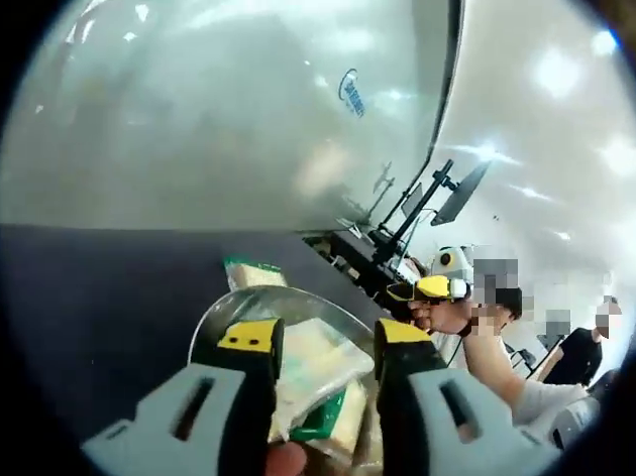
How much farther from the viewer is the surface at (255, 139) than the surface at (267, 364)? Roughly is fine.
34cm.
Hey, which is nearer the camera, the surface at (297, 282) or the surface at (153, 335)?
The surface at (153, 335).
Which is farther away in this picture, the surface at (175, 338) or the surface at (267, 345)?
The surface at (175, 338).
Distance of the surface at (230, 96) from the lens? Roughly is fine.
29cm.
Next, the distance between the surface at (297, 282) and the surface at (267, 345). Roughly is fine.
51cm.
